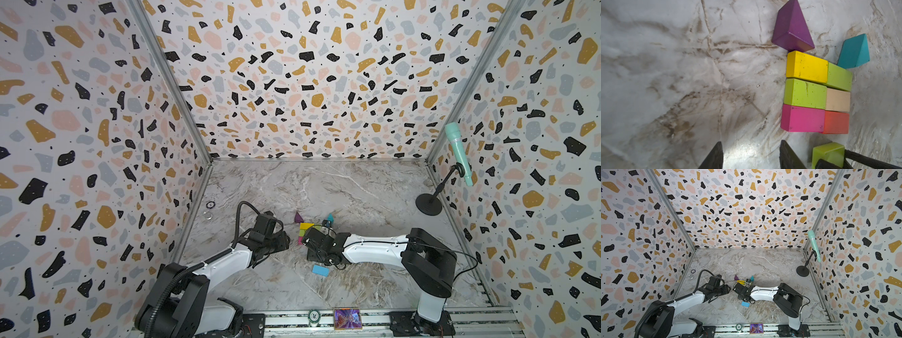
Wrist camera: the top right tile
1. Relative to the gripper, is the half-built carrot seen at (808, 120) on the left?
no
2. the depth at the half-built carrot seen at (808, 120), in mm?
142
